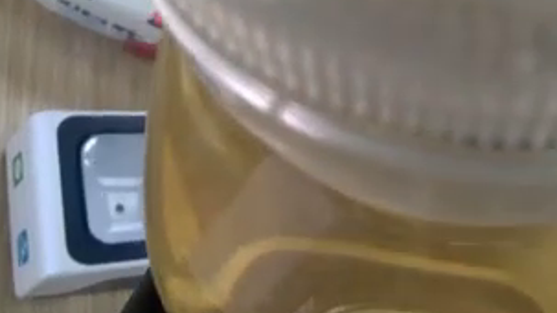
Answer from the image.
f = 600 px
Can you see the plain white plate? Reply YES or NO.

NO

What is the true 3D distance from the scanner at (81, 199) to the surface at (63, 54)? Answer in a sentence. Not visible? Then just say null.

The scanner at (81, 199) and the surface at (63, 54) sit about 13.4cm from each other.

